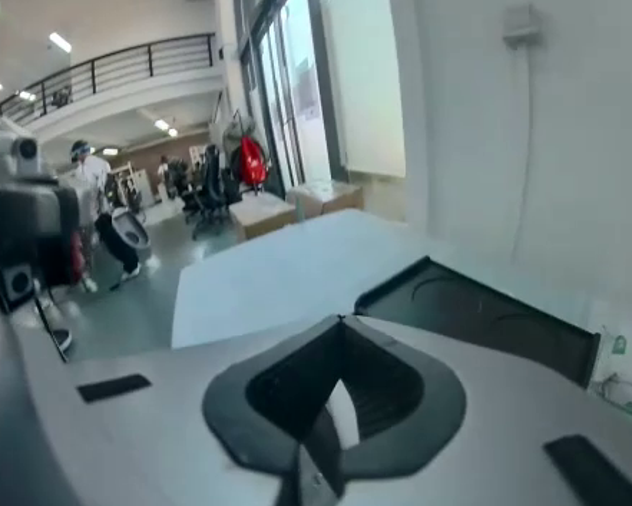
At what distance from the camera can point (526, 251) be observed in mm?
422

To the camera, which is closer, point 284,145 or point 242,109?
point 284,145

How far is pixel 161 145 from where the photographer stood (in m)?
4.004

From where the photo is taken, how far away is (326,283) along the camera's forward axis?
0.455 meters

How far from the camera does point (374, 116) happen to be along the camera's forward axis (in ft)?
3.699

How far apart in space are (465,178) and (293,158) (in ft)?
6.773

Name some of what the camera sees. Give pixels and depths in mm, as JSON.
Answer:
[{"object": "box", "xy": [487, 320], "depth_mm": 200}]

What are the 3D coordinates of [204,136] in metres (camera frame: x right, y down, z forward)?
(-2.633, -2.529, 4.294)

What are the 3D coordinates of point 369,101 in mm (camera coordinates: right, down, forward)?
(311, -932, 1102)

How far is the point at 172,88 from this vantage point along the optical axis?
309.1cm

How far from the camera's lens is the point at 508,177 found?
15.52 inches

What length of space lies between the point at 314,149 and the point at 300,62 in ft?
2.701

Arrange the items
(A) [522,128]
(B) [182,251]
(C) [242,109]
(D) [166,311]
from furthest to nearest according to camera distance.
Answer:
(C) [242,109] > (B) [182,251] > (D) [166,311] > (A) [522,128]

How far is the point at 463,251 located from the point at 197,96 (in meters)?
5.250

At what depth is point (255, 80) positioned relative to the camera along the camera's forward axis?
2.486 metres

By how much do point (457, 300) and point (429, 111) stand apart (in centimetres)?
56.7

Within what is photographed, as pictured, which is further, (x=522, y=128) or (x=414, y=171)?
(x=414, y=171)

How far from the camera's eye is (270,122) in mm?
2584
